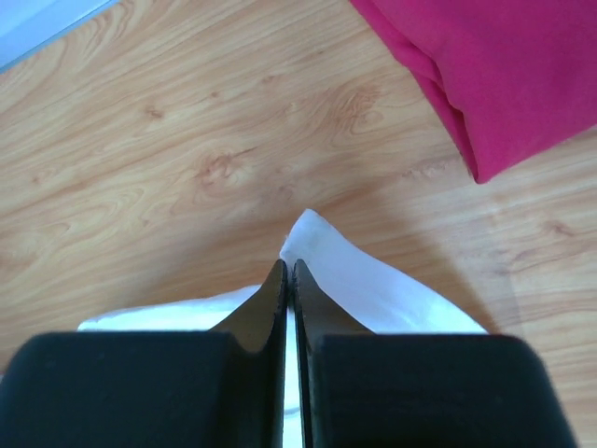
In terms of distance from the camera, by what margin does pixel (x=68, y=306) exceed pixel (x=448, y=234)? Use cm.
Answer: 10.7
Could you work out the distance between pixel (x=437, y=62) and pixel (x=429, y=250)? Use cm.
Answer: 12.6
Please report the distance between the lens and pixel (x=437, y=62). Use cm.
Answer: 20.9
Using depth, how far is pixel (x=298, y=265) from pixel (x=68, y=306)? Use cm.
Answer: 32.8
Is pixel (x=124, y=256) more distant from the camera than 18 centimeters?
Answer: Yes.
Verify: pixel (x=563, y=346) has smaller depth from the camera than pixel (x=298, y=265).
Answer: No.
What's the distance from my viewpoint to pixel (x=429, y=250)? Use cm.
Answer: 26.0
